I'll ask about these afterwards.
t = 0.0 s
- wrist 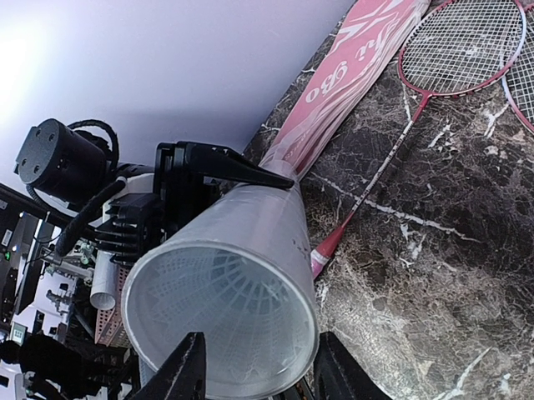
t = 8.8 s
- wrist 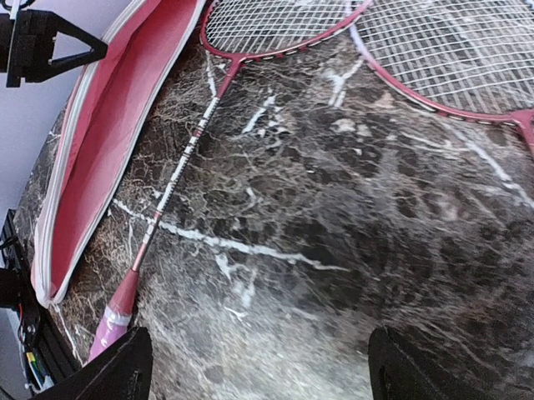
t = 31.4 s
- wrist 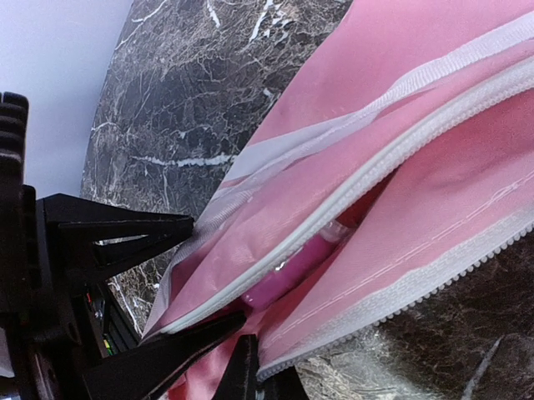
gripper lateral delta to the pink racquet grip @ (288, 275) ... 11 millimeters right
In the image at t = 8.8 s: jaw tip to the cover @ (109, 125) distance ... 291 millimeters
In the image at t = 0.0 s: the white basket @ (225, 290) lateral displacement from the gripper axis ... 17 millimeters left
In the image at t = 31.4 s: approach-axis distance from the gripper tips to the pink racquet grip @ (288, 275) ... 23 millimeters
